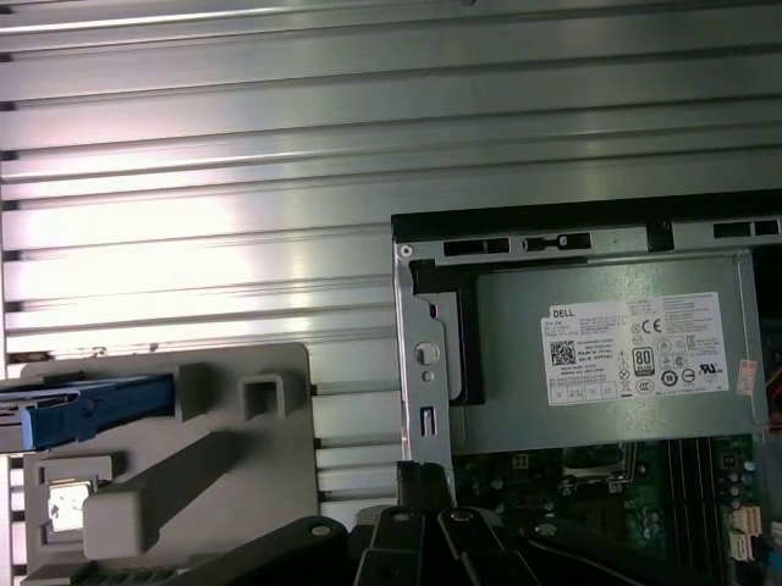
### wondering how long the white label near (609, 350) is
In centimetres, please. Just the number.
7.7

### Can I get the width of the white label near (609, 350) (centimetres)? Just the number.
4.2

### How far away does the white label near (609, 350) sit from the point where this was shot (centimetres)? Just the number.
20.5

